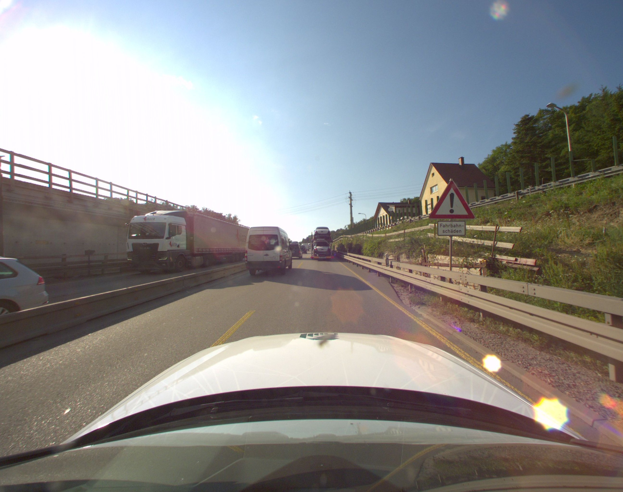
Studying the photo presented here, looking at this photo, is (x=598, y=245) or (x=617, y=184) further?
(x=617, y=184)

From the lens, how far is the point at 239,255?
2625 centimetres

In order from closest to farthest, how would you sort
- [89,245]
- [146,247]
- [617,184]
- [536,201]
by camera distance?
[617,184]
[536,201]
[146,247]
[89,245]

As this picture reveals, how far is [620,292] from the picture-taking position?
4.25 m

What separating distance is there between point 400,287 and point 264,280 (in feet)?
19.3

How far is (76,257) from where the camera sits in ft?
45.9

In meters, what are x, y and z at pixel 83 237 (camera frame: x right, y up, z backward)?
(-16.07, 0.46, -16.12)

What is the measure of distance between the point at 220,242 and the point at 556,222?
21.2 metres

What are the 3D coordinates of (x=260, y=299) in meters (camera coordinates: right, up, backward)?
(-1.64, -1.60, -6.84)

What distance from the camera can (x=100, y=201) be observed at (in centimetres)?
1639

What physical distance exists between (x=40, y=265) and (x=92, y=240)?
1555 cm

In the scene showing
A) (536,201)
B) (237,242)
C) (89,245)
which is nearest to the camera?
(536,201)

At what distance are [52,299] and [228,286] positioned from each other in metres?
4.83

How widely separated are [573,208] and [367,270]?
9612 millimetres

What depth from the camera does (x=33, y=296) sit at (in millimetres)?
4822

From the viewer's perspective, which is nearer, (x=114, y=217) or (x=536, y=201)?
(x=536, y=201)

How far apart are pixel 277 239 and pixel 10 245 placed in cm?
834

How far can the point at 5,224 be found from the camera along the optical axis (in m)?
6.49

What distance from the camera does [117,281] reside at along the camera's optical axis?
11184 millimetres

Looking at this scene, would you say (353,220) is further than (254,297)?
Yes

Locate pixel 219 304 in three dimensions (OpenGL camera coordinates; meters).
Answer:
(-2.63, -1.60, -6.35)

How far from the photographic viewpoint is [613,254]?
5.18m

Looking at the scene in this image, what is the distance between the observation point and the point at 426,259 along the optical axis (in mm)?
10669
